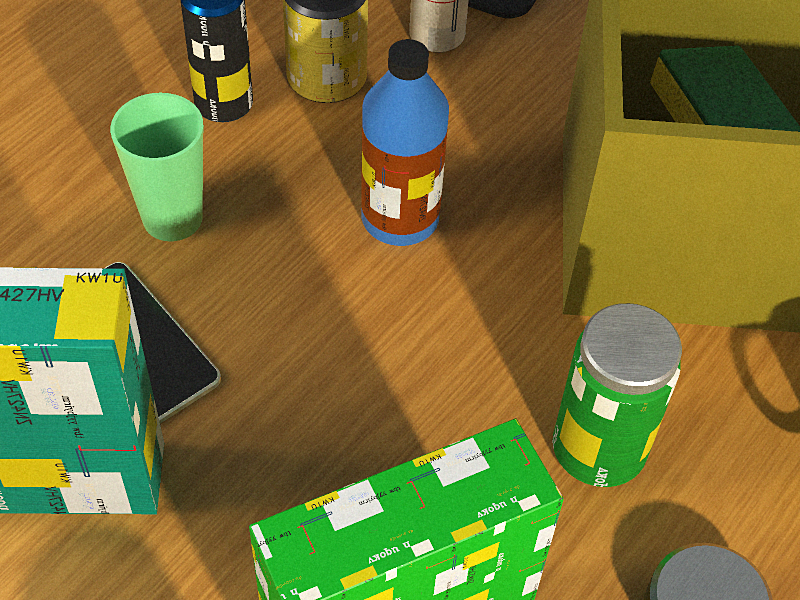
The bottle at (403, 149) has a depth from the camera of forty inches.
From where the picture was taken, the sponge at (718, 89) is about forty inches away.
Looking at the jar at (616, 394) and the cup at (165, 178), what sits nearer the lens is the jar.
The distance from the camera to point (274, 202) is forty-five inches.
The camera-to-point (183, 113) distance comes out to forty-two inches.
